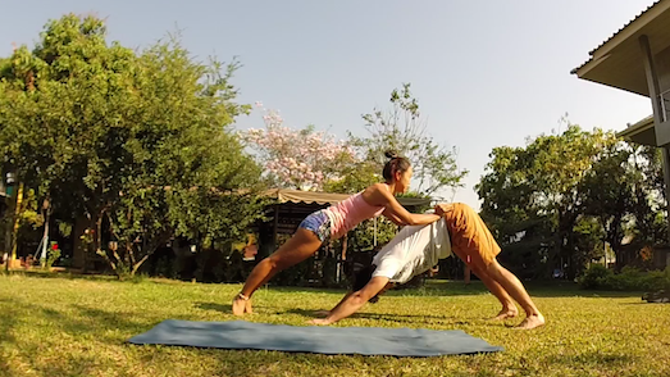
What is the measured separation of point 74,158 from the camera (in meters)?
9.95

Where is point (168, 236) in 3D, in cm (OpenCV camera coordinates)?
(-344, 102, 1069)

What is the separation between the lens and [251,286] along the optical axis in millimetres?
4790

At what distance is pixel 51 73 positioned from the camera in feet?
62.4

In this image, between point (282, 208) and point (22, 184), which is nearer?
point (22, 184)

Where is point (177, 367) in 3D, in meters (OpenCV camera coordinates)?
(-0.76, 0.87, 2.45)

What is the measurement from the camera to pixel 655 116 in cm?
1156

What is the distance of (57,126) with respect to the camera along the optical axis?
996 cm

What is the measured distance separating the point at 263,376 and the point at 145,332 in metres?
1.33

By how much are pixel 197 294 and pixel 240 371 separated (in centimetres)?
521

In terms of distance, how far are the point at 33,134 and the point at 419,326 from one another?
886 centimetres

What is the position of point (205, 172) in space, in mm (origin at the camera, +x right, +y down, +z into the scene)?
(-2589, -310, 10388)

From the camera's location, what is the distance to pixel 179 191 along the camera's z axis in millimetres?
10126

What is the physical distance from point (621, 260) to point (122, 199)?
54.7 feet

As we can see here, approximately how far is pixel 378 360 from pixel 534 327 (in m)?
1.97

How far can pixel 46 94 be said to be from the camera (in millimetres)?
10394

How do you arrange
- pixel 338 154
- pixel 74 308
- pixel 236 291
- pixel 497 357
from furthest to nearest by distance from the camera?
pixel 338 154 > pixel 236 291 > pixel 74 308 > pixel 497 357

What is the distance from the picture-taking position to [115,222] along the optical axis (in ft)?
33.7

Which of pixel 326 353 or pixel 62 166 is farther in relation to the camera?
pixel 62 166

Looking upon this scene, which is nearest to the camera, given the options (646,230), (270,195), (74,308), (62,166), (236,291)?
(74,308)

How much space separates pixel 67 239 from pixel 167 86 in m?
12.1

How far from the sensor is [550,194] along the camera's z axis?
18.5 m
